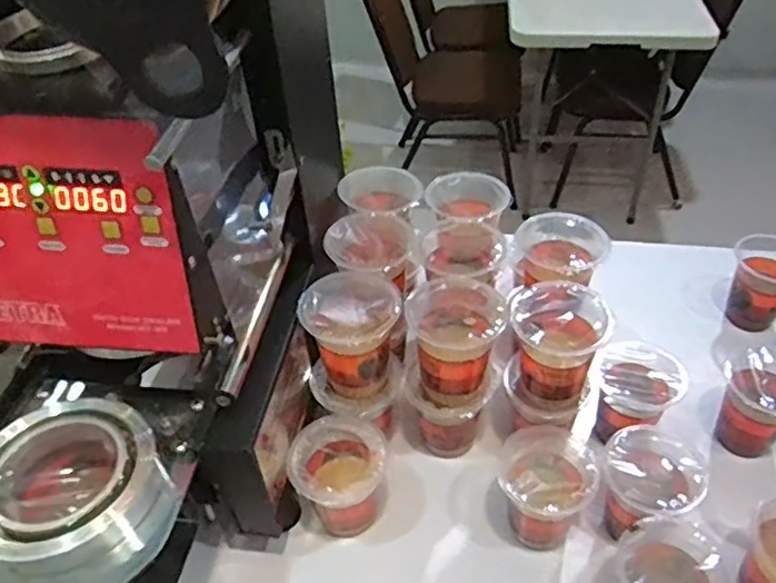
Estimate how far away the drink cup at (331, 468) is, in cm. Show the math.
Endpoints: (336, 415), (337, 538)
Physical size ≈ 11.7 cm
Size in the image = sqrt((337 - 336)^2 + (538 - 415)^2) = 123 px
Focal length ≈ 660 px
Depth = focal length * physical size / size in the image = 660 * 11.7 / 123 = 62.8 cm
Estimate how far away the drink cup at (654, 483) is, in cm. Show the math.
Endpoints: (625, 428), (624, 535)
Physical size ≈ 10.1 cm
Size in the image = sqrt((625 - 624)^2 + (535 - 428)^2) = 107 px
Depth = focal length * physical size / size in the image = 660 * 10.1 / 107 = 62.3 cm
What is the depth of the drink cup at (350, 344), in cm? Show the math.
Endpoints: (350, 271), (350, 399)
Physical size ≈ 12.2 cm
Size in the image = 399 - 271 = 128 px
Depth = focal length * physical size / size in the image = 660 * 12.2 / 128 = 62.9 cm
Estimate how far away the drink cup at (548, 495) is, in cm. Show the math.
Endpoints: (546, 427), (546, 550)
Physical size ≈ 11.7 cm
Size in the image = 550 - 427 = 123 px
Depth = focal length * physical size / size in the image = 660 * 11.7 / 123 = 62.8 cm
